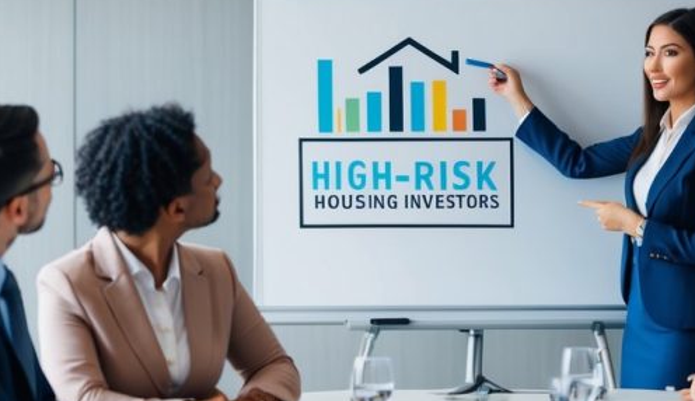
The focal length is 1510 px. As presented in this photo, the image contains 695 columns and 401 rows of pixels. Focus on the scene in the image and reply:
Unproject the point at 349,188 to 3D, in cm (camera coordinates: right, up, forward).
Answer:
(1, 4, 537)

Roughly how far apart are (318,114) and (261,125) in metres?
0.21

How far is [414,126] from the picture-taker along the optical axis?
17.6ft

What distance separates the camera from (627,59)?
533cm

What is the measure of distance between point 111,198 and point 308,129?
1.99 meters

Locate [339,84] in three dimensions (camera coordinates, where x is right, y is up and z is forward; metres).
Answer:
(-0.03, 0.41, 5.39)

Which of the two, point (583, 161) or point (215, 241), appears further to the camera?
point (215, 241)

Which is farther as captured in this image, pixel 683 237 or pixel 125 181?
pixel 683 237

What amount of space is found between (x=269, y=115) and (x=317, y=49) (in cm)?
29

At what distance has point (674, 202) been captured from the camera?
4.57 m

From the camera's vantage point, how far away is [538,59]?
17.5 feet

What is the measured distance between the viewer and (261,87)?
5388 millimetres

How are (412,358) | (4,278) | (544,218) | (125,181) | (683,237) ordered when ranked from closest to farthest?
(4,278), (125,181), (683,237), (544,218), (412,358)

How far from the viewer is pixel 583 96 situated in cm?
532

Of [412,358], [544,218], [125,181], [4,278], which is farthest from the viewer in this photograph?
[412,358]

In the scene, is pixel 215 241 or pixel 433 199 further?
pixel 215 241

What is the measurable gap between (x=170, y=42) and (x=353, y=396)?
12.7ft

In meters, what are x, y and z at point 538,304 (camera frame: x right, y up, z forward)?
(0.68, -0.37, 5.33)

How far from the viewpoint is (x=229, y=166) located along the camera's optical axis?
6386 millimetres

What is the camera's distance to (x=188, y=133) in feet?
11.6

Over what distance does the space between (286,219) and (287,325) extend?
3.76 feet

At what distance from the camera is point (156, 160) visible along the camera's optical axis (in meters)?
3.46

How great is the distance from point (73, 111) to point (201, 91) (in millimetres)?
537
